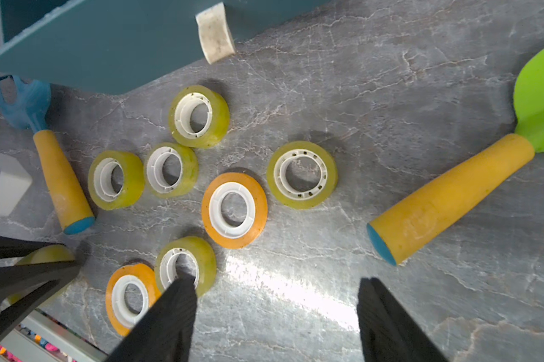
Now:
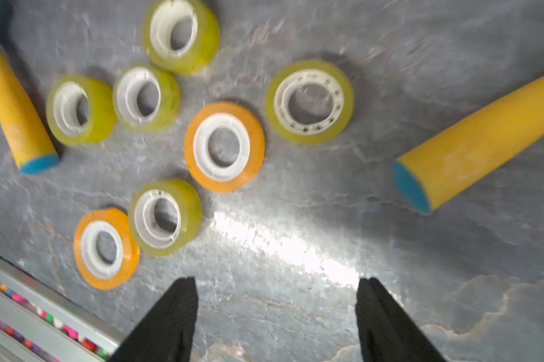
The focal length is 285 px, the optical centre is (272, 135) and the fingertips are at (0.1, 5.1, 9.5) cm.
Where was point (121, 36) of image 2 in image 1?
[150, 118]
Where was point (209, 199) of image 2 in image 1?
[222, 254]
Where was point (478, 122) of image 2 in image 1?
[427, 192]
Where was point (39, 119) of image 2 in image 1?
[79, 186]
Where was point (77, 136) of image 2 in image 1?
[113, 201]
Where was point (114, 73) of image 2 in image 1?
[143, 148]
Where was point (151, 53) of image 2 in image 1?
[174, 133]
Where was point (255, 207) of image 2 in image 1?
[261, 260]
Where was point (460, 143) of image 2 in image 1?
[414, 210]
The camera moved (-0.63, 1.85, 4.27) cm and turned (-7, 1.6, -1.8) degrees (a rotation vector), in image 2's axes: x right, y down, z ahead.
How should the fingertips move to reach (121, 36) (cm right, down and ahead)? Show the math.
Same point in image 1: (150, 118)
Lens distortion: small, but non-square pixels can throw off triangulation
Depth ≈ 21.2 cm
Right of the camera ≈ -11.3 cm
Down from the camera ≈ -6.9 cm
From the fingertips = (right, down, depth) − fingertips = (-11.3, -6.9, 21.2) − (0.1, 5.1, 9.5) = (-11.4, -12.0, 11.7) cm
Between the fingers? no
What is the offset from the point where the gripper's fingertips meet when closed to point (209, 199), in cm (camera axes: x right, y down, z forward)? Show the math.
Same point in image 1: (222, 254)
Lens distortion: small, but non-square pixels can throw off triangulation
Depth ≈ 19.1 cm
Right of the camera ≈ -4.2 cm
Down from the camera ≈ 4.0 cm
From the fingertips = (right, down, depth) − fingertips = (-4.2, 4.0, 19.1) − (0.1, 5.1, 9.5) = (-4.3, -1.1, 9.6) cm
Between the fingers? no
